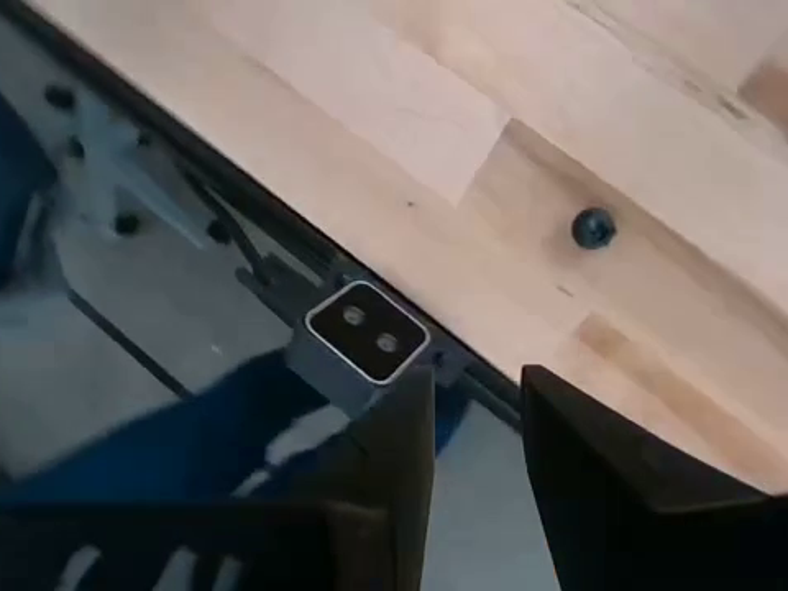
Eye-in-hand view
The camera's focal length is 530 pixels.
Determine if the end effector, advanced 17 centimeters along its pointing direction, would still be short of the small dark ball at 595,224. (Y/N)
N
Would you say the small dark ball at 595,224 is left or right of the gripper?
Right
